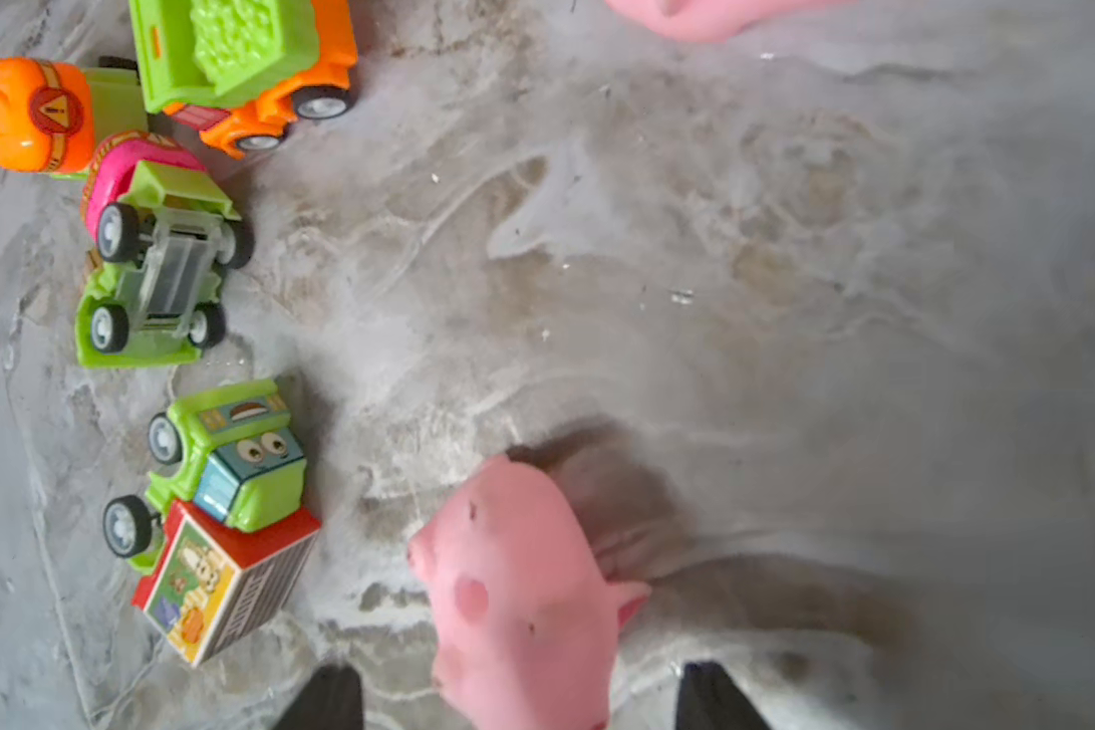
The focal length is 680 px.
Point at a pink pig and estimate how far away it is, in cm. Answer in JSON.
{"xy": [517, 591], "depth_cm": 10.7}
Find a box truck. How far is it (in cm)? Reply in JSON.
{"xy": [218, 509], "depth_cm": 14.6}
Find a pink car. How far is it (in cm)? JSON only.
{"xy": [156, 248], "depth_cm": 15.6}
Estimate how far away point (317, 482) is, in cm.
16.5
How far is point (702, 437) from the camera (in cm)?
11.8
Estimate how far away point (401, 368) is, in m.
0.151
